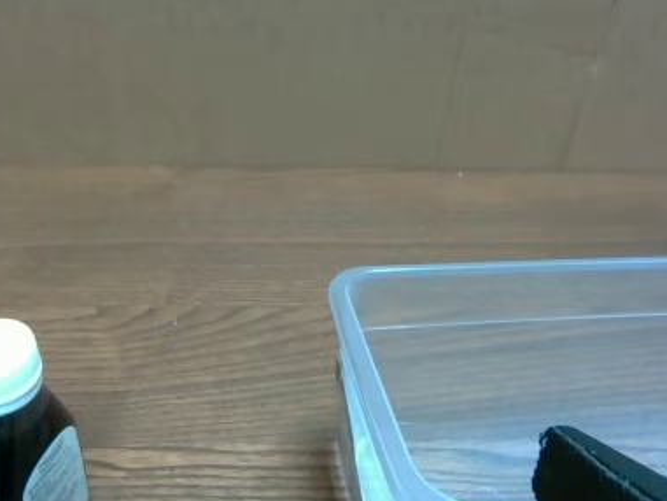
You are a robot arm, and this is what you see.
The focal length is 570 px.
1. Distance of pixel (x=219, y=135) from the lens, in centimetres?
~59.1 cm
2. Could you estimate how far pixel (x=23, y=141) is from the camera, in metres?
~0.559 m
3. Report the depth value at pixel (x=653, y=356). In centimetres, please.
~32.8 cm
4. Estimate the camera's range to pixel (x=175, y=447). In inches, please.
~11.3 in
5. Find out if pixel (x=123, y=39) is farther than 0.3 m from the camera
Yes
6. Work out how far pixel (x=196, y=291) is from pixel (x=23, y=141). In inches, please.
~12.1 in
